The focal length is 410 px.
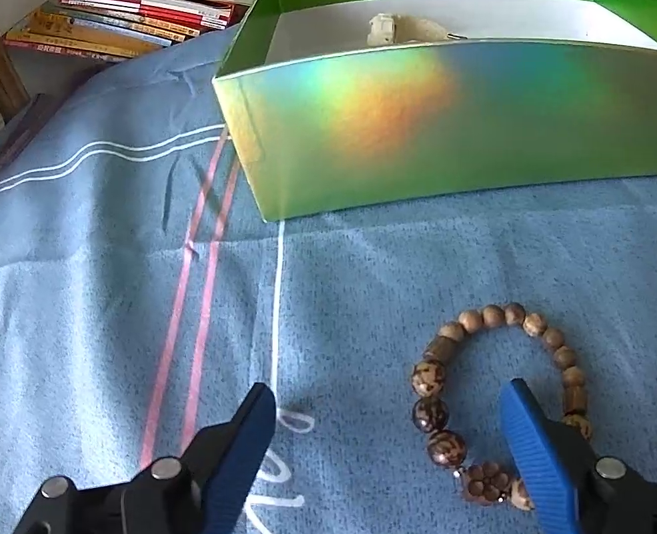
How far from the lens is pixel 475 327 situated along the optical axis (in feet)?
0.431

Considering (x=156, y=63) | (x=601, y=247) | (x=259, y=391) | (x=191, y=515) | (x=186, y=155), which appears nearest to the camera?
(x=191, y=515)

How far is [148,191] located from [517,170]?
0.199 meters

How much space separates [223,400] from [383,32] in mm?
221

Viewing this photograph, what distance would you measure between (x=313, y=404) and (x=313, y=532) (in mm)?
42

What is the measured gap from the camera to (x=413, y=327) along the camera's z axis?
0.140m

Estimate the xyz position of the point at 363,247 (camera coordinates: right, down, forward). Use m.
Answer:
(0.014, -0.008, 0.167)

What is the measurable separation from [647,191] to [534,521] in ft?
0.546

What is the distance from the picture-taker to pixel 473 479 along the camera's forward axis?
10.0cm

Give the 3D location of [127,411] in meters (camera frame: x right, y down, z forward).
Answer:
(-0.079, 0.053, 0.137)

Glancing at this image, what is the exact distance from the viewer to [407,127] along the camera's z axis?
146mm

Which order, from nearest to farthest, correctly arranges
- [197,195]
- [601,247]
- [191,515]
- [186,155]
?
[191,515] < [601,247] < [197,195] < [186,155]

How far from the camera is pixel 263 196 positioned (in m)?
0.171

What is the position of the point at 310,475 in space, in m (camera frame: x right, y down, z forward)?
(-0.007, 0.063, 0.115)

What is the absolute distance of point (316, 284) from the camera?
159 mm

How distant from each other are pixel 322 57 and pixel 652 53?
131 mm

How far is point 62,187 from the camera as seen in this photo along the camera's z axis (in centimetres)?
25.9

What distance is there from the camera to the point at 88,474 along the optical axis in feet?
0.406

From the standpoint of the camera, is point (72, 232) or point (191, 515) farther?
point (72, 232)

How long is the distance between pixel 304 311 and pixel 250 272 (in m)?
0.034

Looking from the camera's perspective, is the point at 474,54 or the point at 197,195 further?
the point at 197,195

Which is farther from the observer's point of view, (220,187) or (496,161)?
(220,187)

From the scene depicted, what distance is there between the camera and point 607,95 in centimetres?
12.8
